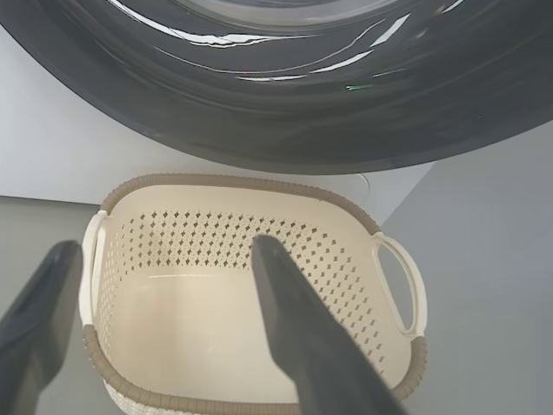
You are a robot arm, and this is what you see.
From the camera, how far is the spot at x=550, y=228 (cm)?
approx. 75.9 cm
What's the 3D distance the spot at x=186, y=385 to the spot at x=150, y=254 (cm)?
approx. 13.6 cm
What's the spatial distance between the spot at x=453, y=195 and the spot at x=25, y=35 (cm)?
approx. 65.2 cm
How far into the scene is the spot at x=186, y=385, counting from the camera (cm)?
approx. 41.2 cm
I want to know how far the spot at x=543, y=149 is from the spot at x=122, y=16. I need it in cm.
approx. 87.4 cm
